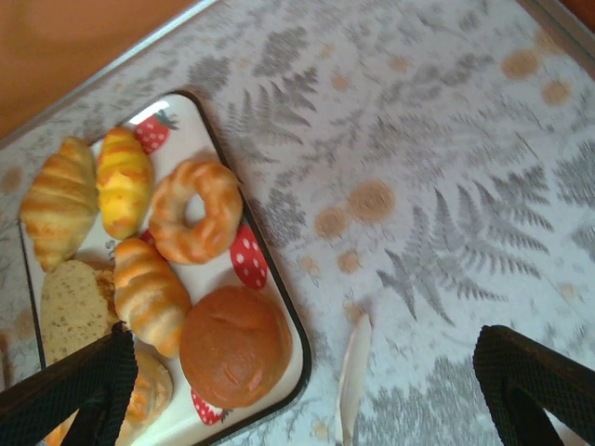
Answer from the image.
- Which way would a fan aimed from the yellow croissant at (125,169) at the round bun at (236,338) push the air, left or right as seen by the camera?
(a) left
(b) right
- b
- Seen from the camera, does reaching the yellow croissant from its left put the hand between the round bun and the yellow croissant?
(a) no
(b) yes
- a
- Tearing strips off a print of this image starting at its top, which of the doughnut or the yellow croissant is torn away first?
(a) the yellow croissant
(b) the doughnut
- a
